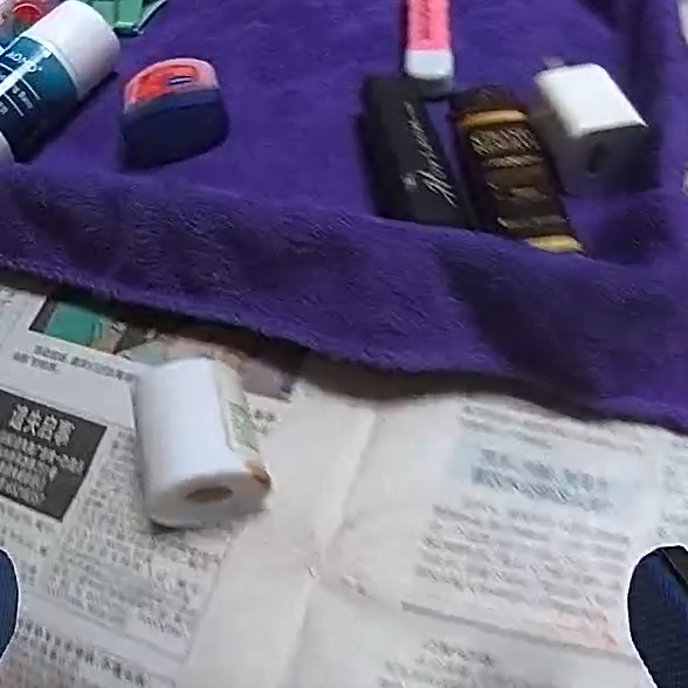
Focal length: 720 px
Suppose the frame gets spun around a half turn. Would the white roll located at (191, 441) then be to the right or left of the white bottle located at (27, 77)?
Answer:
left
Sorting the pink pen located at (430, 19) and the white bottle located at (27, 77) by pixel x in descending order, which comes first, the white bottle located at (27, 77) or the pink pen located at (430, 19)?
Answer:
the pink pen
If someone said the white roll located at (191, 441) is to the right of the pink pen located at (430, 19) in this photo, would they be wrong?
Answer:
yes
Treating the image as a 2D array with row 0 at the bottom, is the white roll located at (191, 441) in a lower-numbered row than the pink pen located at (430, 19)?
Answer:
yes
